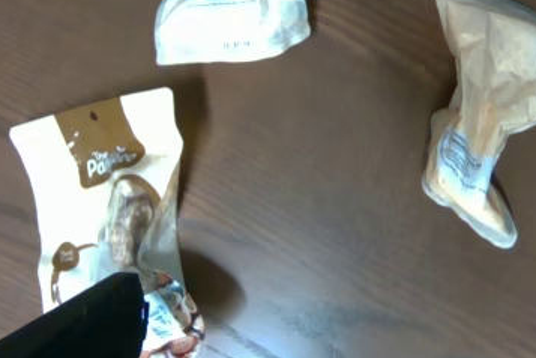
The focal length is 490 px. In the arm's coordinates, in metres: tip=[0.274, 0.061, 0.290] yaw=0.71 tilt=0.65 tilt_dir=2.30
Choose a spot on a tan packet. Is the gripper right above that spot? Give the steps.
Tan packet: pixel (99, 151)
Where the gripper would land: (337, 245)
Gap right in the image ≈ -0.191 m
Gap up in the image ≈ 0.072 m
Image right, in the arm's axes = (cos(yaw), sin(yaw)) = (cos(0.71), sin(0.71)) = (0.758, 0.652)
Image up, in the arm's axes = (-sin(yaw), cos(yaw)) = (-0.652, 0.758)
Move = gap right × image right + gap up × image up = -0.191 × (0.758, 0.652) + 0.072 × (-0.652, 0.758) = (-0.192, -0.070) m
Goal = tip + move = (0.274, 0.061) + (-0.192, -0.070) = (0.082, -0.009) m
Distance to move = √((-0.192)² + (-0.070)²) = 0.204 m
Lined up (within 0.02 m)? 0.204 ≥ 0.02, so no
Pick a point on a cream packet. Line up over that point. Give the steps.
Cream packet: pixel (530, 75)
Where the gripper would land: (337, 245)
Gap right in the image ≈ 0.148 m
Gap up in the image ≈ 0.129 m
Image right, in the arm's axes = (cos(yaw), sin(yaw)) = (cos(0.71), sin(0.71)) = (0.758, 0.652)
Image up, in the arm's axes = (-sin(yaw), cos(yaw)) = (-0.652, 0.758)
Move = gap right × image right + gap up × image up = 0.148 × (0.758, 0.652) + 0.129 × (-0.652, 0.758) = (0.028, 0.194) m
Goal = tip + move = (0.274, 0.061) + (0.028, 0.194) = (0.302, 0.255) m
Distance to move = √(0.028² + 0.194²) = 0.196 m
Already lined up (within 0.02 m)? 0.196 ≥ 0.02, so no
